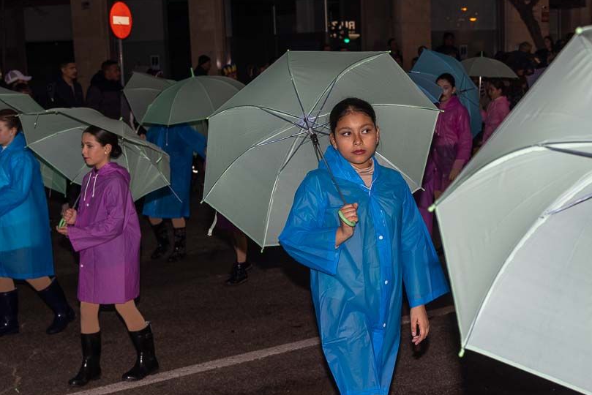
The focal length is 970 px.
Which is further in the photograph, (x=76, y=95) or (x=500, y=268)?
(x=76, y=95)

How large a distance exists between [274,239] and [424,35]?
20840 millimetres

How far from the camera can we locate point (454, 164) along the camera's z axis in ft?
33.9

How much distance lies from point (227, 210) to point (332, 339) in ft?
5.00

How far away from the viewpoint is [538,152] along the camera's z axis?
2.70 meters

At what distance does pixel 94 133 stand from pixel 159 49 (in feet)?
70.2

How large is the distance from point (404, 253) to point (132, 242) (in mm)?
2242

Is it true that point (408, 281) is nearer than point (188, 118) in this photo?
Yes

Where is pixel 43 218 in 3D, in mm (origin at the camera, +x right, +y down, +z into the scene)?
(-1980, 164, 7728)

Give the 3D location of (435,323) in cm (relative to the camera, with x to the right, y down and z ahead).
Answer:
(110, 100, 766)

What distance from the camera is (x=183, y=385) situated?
253 inches

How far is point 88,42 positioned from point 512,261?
25850mm

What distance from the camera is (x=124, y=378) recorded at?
6561mm

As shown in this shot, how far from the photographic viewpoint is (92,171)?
642cm

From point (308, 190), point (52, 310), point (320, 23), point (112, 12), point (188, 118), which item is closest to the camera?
point (308, 190)

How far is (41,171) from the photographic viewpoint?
8126mm

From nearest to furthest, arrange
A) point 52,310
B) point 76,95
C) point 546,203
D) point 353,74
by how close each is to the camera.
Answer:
point 546,203 < point 353,74 < point 52,310 < point 76,95

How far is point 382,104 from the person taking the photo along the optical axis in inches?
232

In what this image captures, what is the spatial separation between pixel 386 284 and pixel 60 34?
25.4 meters

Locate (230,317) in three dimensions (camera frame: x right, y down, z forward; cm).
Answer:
(-55, 101, 822)

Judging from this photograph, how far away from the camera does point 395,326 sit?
4.72 m

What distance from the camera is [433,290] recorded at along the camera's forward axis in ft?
15.8

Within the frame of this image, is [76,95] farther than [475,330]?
Yes
